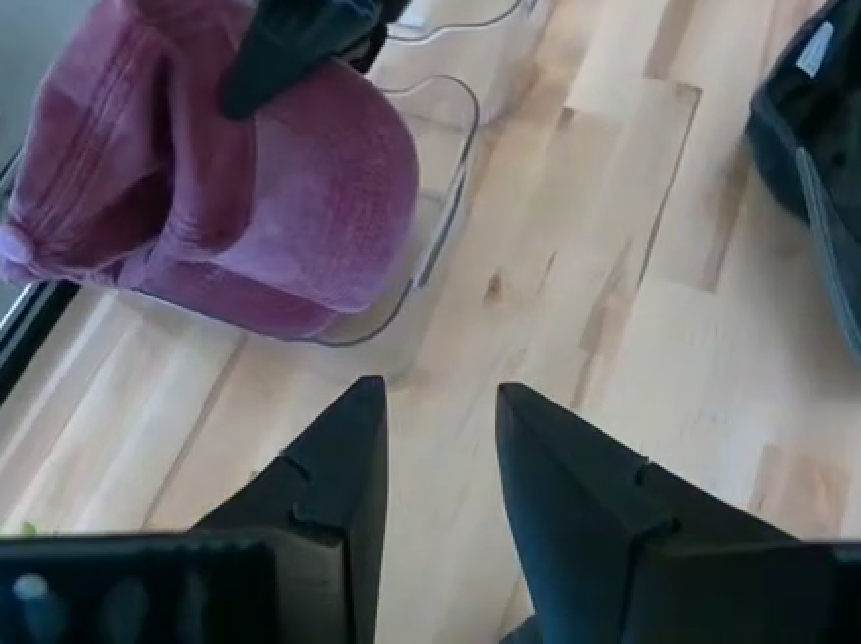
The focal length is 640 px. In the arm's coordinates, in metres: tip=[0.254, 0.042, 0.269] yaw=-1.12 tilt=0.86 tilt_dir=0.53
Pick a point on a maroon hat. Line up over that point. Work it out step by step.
Maroon hat: pixel (211, 156)
Spot straight below the gripper: (461, 574)
Offset right in the image ≈ -0.099 m
Offset up in the image ≈ 0.153 m
Image right, in the arm's axes = (cos(yaw), sin(yaw)) = (cos(-1.12), sin(-1.12)) = (0.436, -0.900)
Image up, in the arm's axes = (-sin(yaw), cos(yaw)) = (0.900, 0.436)
Move = offset right × image right + offset up × image up = -0.099 × (0.436, -0.900) + 0.153 × (0.900, 0.436) = (0.095, 0.156) m
Target = tip + move = (0.254, 0.042) + (0.095, 0.156) = (0.349, 0.198) m
Length of the move = √(0.095² + 0.156²) = 0.183 m
Lined up already (within 0.02 m)? 0.183 ≥ 0.02, so no
